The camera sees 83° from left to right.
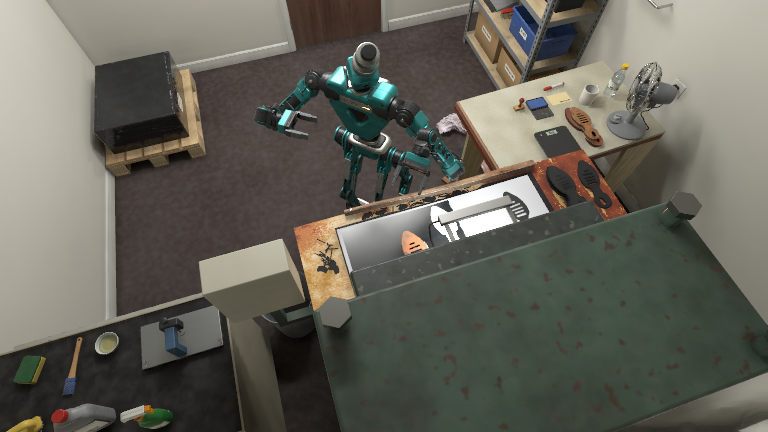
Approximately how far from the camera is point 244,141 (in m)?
3.30

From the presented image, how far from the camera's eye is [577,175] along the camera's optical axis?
6.600 feet

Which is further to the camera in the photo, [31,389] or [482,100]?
[482,100]

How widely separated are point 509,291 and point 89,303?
233.2cm

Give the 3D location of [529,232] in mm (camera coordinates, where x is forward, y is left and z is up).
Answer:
(1526, -513, -58)

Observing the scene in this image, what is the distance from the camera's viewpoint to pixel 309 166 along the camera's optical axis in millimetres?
3179

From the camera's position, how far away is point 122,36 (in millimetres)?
3240

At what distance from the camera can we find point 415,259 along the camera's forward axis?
1477mm

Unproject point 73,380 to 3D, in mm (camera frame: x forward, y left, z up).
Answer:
(1597, 1146, -607)

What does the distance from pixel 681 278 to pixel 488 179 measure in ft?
2.90

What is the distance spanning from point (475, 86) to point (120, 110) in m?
2.65

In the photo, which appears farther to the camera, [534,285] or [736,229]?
[736,229]

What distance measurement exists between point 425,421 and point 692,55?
7.579 ft

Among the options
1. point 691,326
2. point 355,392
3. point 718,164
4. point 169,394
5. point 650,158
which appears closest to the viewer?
point 355,392

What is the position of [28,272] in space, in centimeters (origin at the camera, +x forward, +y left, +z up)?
(200.0, 164.4, -26.1)

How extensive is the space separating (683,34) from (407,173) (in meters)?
1.60

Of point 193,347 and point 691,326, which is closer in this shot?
point 691,326

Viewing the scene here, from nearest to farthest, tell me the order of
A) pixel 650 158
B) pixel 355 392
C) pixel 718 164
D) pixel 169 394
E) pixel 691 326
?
pixel 355 392 → pixel 691 326 → pixel 169 394 → pixel 718 164 → pixel 650 158

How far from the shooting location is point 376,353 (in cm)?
117.7

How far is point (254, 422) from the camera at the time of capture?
5.463 ft

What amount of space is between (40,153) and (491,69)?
3105 mm

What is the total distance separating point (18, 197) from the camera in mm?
2075

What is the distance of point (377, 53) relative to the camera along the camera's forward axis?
5.079 feet
